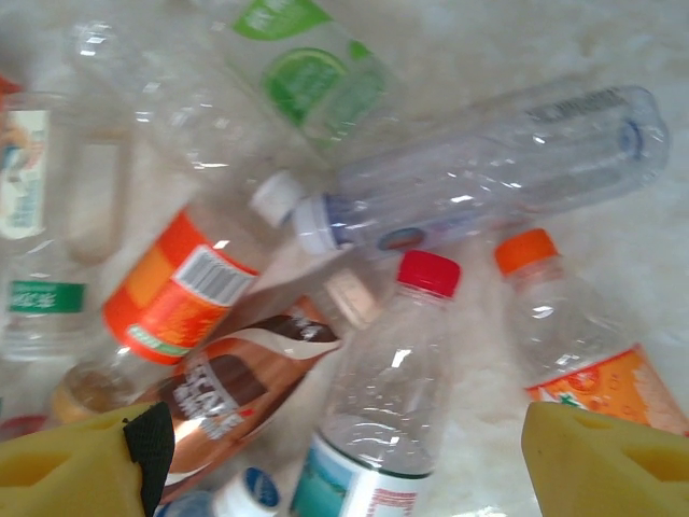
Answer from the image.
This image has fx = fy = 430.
Using the camera axes x right, y up, z backward, what are the x, y, z coordinates of the orange-label bottle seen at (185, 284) in inches?

(-3.2, -0.4, -8.5)

